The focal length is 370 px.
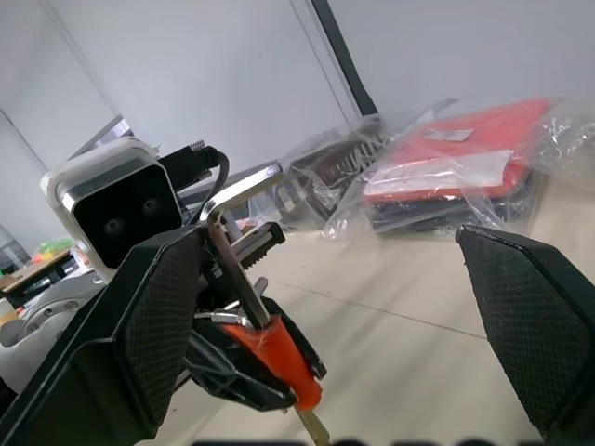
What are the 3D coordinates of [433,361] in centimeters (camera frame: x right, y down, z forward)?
(9.9, 10.1, 26.3)

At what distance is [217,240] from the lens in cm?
11.7

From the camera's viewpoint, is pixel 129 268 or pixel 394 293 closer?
pixel 129 268

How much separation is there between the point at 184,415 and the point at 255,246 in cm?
28.0

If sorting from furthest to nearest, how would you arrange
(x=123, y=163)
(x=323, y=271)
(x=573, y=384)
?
(x=323, y=271), (x=123, y=163), (x=573, y=384)

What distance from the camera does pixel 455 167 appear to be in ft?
1.307

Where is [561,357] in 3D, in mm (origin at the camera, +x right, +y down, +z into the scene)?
(46, 24, 64)

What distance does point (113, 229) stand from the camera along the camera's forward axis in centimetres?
15.0

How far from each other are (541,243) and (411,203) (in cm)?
34.4

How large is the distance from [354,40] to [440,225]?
2.462ft

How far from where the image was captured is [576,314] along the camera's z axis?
2.39 inches

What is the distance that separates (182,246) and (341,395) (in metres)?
0.242

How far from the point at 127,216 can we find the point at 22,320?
129mm

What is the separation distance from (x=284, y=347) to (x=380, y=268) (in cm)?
31.4

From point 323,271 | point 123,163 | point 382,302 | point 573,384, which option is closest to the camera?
point 573,384

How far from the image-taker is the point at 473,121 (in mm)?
495

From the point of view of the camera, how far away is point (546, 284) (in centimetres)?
6.7

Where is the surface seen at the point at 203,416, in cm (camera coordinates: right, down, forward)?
(-8.7, 18.5, 34.7)

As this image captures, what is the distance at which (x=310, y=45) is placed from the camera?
105.3cm

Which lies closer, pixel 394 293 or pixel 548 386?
pixel 548 386

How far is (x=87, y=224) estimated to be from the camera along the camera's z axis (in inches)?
5.59

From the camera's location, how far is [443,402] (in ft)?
0.760

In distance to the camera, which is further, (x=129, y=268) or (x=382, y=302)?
(x=382, y=302)
